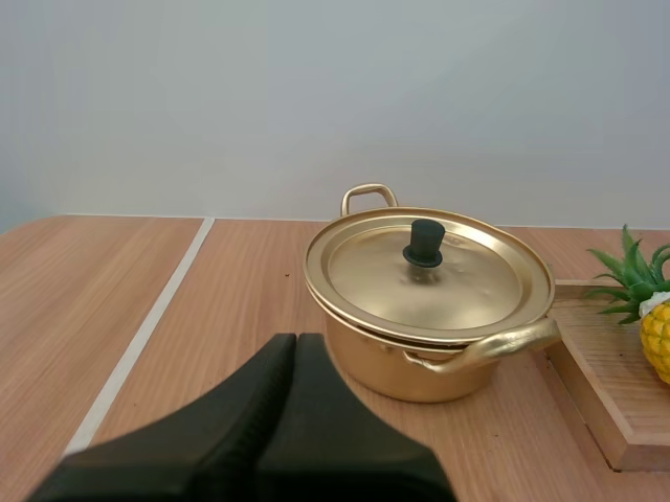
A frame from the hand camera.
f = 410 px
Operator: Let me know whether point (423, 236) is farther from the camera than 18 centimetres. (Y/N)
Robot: Y
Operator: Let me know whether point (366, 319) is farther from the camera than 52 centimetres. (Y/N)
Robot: N
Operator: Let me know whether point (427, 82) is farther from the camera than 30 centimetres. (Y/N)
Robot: Y
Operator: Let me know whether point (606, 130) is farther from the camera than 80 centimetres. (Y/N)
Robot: N
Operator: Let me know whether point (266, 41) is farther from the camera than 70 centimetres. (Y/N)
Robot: N
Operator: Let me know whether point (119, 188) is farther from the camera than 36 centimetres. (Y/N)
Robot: Y
